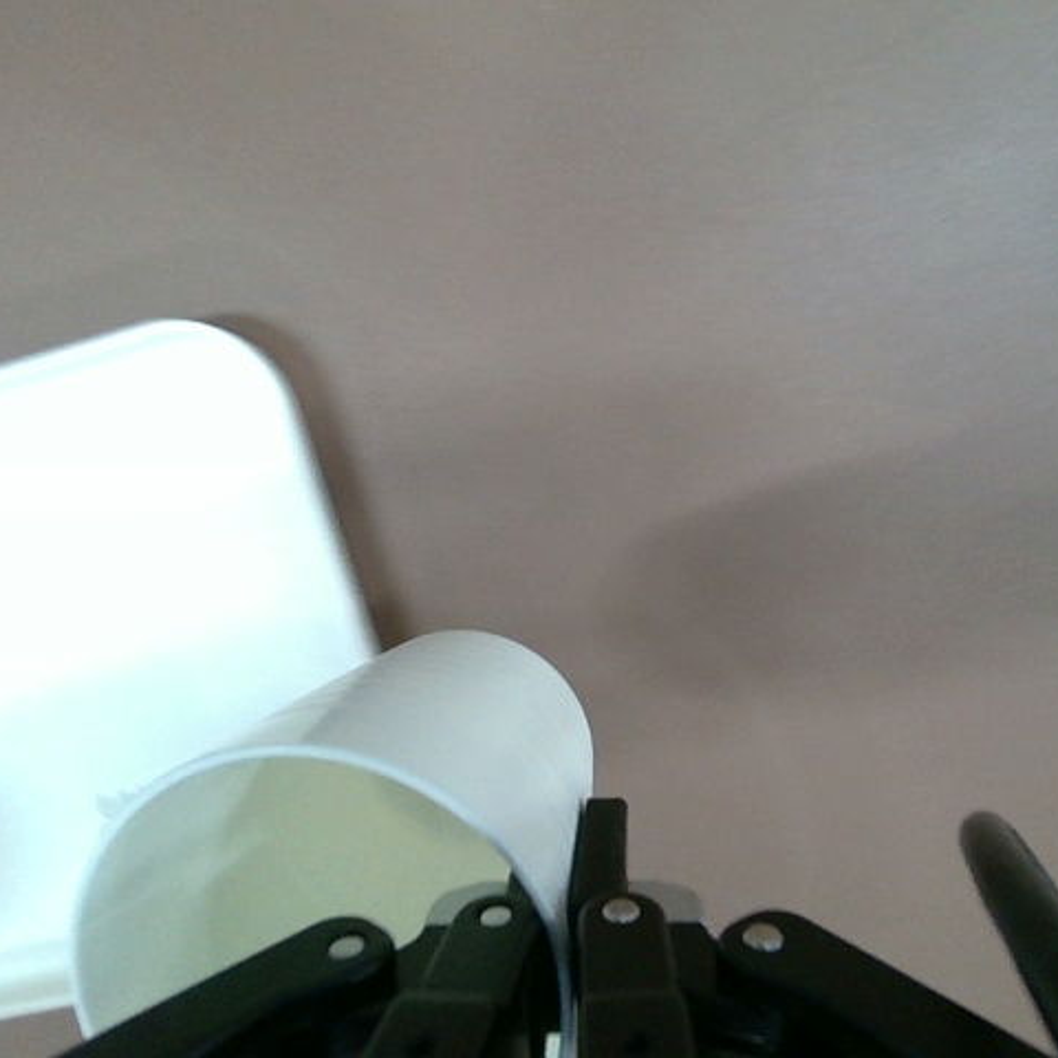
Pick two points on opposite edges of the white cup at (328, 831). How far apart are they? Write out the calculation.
Real size ≈ 6.9 cm
Edge pixels: (104, 840), (575, 822)
Size in the image = √((575 - 104)² + (840 - 822)²) = 471 px
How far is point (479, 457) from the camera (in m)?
0.271
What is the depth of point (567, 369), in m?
0.263
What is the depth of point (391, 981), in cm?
10.9
